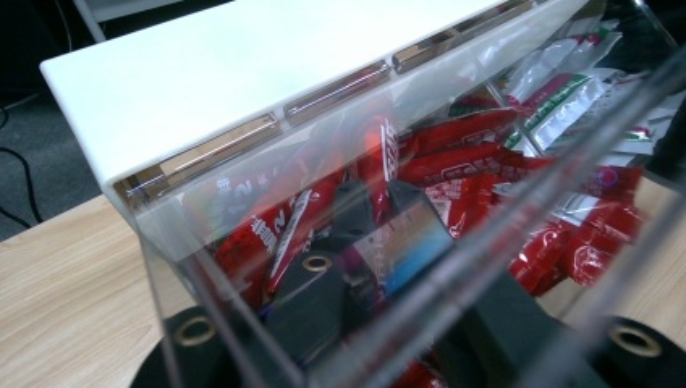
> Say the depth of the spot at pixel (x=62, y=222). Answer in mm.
362
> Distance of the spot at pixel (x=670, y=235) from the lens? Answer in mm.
367
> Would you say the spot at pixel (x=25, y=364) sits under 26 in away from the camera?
yes
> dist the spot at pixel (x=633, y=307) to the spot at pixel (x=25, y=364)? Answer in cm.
52.4
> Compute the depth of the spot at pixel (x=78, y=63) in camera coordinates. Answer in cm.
10.4
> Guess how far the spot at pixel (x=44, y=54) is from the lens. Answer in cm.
117.9
